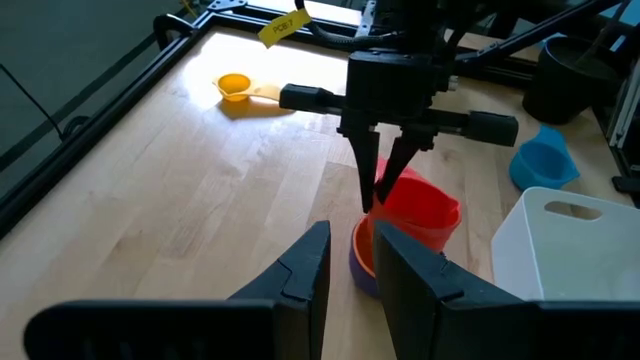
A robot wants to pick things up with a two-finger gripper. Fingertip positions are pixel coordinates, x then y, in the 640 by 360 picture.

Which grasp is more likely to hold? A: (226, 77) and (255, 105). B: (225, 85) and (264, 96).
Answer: A

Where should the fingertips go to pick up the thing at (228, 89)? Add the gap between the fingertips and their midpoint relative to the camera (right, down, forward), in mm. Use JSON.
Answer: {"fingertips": [[215, 103], [260, 82]], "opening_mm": 85, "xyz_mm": [-132, -143, 509]}

